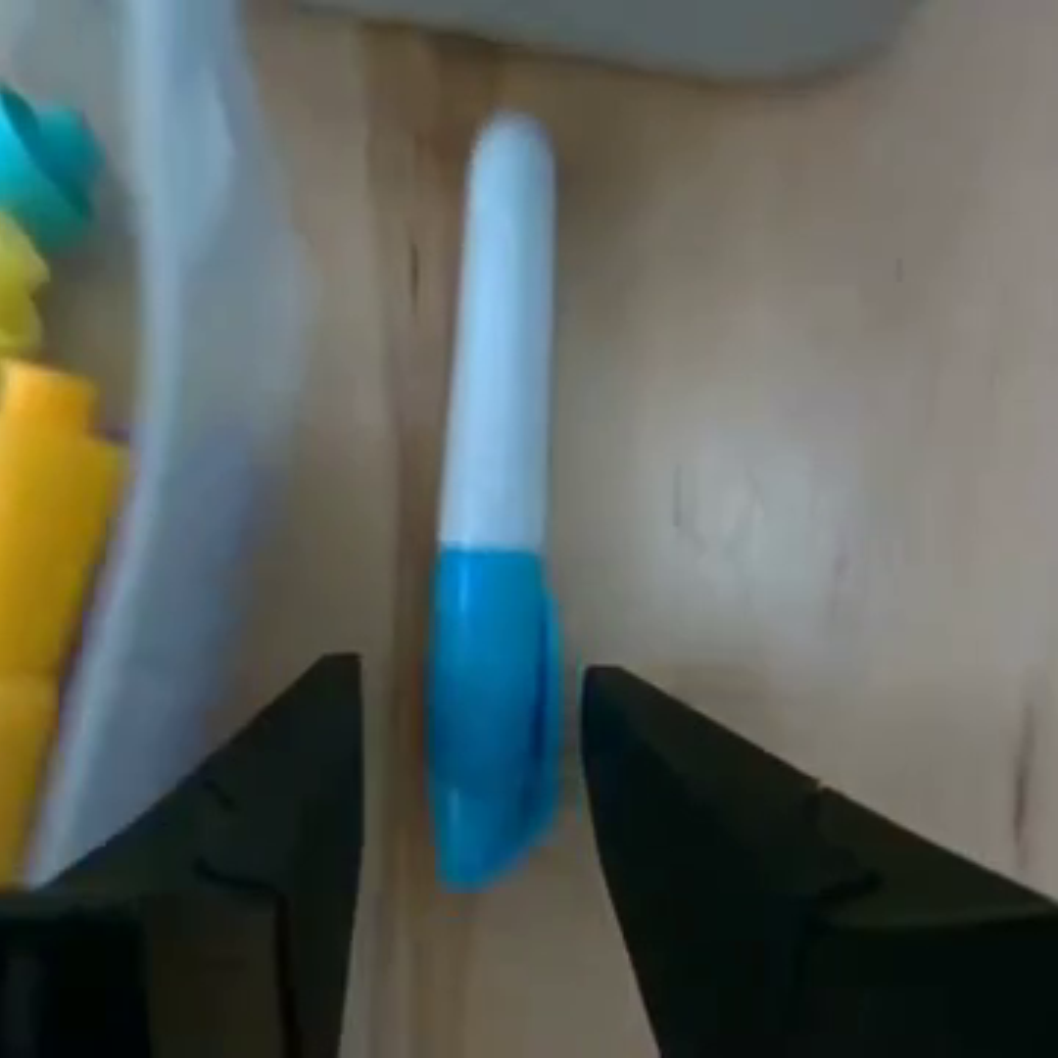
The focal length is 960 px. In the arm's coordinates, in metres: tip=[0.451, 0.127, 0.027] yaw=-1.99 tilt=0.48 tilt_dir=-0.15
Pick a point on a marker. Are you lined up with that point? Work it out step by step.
Marker: at (495, 621)
Spot straight below the gripper: (484, 703)
Gap right in the picture ≈ 0.001 m
Gap up in the picture ≈ 0.009 m
Picture right, in the arm's axes = (cos(yaw), sin(yaw)) = (cos(-1.99), sin(-1.99)) = (-0.407, -0.913)
Picture up, in the arm's axes = (-sin(yaw), cos(yaw)) = (0.913, -0.407)
Move = gap right × picture right + gap up × picture up = 0.001 × (-0.407, -0.913) + 0.009 × (0.913, -0.407) = (0.008, -0.005) m
Target = tip + move = (0.451, 0.127) + (0.008, -0.005) = (0.459, 0.122) m
Distance to move = √(0.008² + (-0.005)²) = 0.009 m
Lined up (within 0.02 m)? 0.009 < 0.02, so yes
